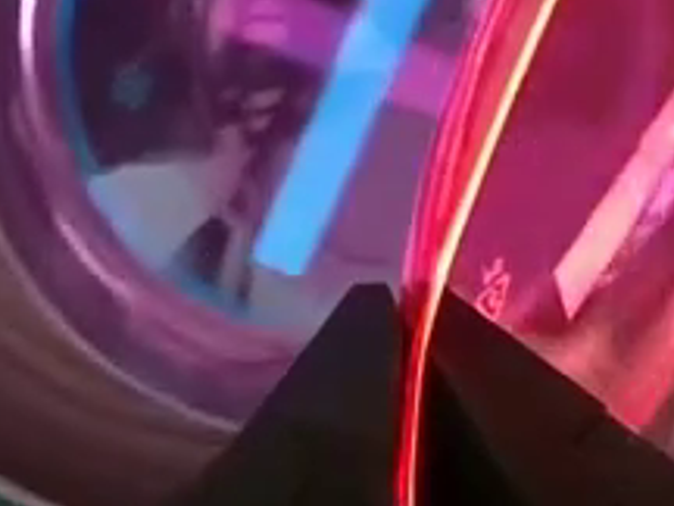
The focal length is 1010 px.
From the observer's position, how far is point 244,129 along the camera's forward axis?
0.652 feet

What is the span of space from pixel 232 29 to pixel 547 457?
141 mm

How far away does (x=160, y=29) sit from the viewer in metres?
0.191

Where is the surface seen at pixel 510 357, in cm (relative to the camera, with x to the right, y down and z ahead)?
(1.4, 0.9, 8.7)

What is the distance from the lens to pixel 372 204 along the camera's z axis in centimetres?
20.6

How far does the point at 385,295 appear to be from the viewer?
0.103 metres

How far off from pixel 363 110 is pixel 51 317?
7.4cm

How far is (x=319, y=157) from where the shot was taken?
20.2 centimetres

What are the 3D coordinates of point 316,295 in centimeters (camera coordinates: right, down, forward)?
(-0.4, 0.8, 20.8)

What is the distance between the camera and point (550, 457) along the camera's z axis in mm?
70

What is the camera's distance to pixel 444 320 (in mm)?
95

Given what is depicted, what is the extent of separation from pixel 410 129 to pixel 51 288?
7.8 centimetres

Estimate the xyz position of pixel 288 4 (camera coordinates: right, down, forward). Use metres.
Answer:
(-0.010, -0.049, 0.194)

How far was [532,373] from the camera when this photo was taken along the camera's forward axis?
83 mm

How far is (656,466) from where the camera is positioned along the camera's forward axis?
0.069m
